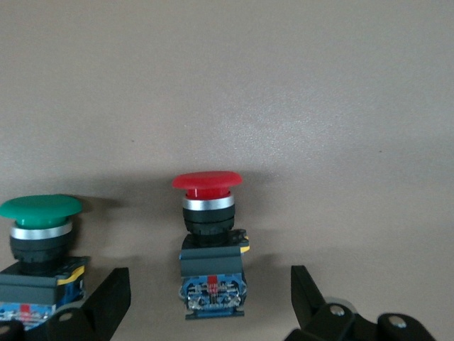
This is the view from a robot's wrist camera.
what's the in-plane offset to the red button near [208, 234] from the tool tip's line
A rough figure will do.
1 mm to the left and 25 mm up.
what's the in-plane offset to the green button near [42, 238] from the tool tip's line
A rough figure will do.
91 mm to the left and 25 mm up.
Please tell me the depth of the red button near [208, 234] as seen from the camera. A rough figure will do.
About 156 mm.
